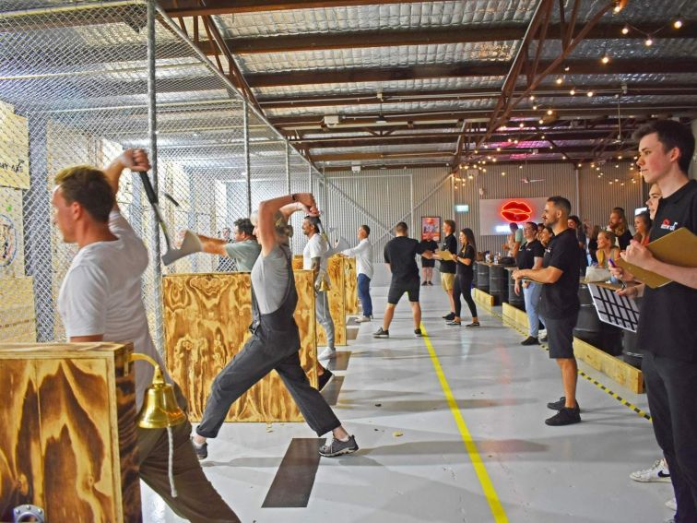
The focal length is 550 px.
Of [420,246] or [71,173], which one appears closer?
[71,173]

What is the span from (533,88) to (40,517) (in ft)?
29.3

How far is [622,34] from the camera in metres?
7.55

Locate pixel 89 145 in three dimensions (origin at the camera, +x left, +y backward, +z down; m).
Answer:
(4.03, -8.61, -1.81)

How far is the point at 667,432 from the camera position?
104 inches

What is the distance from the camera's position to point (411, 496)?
343 cm

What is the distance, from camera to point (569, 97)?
1213 centimetres

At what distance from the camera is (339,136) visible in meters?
15.3

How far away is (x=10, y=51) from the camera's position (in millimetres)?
6918

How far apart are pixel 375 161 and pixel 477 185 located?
4255 millimetres

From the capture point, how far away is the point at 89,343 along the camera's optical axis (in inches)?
61.0

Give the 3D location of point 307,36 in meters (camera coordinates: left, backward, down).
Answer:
(0.58, -7.87, -3.21)

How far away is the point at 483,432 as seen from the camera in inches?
180

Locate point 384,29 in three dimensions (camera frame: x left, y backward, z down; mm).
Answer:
(-516, -7820, -3278)

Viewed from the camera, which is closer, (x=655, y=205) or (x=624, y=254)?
(x=624, y=254)

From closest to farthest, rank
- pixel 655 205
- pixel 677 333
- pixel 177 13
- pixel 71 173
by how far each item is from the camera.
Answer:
1. pixel 71 173
2. pixel 677 333
3. pixel 655 205
4. pixel 177 13

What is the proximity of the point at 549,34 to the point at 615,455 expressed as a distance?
606 centimetres

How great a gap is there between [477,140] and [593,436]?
13.1 meters

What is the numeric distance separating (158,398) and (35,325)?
21.4 feet

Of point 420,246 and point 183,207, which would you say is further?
point 183,207

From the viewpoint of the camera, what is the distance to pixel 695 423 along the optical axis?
237cm

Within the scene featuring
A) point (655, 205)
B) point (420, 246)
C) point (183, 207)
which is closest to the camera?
point (655, 205)

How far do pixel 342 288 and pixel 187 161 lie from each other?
6.03 meters
